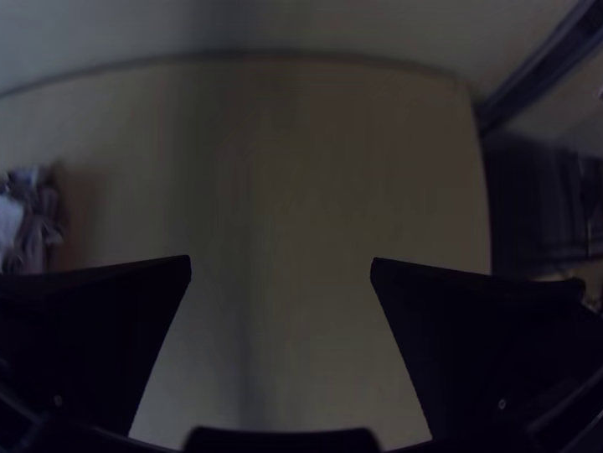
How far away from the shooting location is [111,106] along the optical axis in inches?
12.98

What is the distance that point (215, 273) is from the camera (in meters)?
0.315

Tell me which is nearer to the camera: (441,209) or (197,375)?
(197,375)

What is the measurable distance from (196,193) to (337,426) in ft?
1.125

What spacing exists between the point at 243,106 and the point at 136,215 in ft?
0.639

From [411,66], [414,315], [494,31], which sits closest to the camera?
[414,315]

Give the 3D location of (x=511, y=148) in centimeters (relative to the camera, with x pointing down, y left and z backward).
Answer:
(-18.6, -57.4, -60.7)

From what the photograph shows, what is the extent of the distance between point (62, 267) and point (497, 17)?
690 millimetres

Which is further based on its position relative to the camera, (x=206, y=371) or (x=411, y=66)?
(x=411, y=66)

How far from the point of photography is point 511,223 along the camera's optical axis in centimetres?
62.4

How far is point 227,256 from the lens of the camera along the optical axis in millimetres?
318

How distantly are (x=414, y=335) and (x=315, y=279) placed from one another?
0.243m

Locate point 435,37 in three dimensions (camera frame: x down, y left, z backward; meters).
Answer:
(-0.255, -0.194, -0.306)

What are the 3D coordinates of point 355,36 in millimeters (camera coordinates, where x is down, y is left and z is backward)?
(-256, -79, -327)

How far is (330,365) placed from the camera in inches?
12.24

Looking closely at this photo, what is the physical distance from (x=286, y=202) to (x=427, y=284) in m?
0.264

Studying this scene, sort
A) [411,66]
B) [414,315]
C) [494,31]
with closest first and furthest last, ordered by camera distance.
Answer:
1. [414,315]
2. [494,31]
3. [411,66]

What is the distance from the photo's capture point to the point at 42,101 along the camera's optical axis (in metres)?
0.318

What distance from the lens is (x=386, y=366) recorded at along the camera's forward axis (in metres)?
0.314

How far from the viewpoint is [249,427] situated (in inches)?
11.65

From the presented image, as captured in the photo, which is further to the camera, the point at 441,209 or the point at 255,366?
the point at 441,209

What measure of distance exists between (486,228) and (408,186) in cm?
13.3

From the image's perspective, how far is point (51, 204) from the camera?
293mm
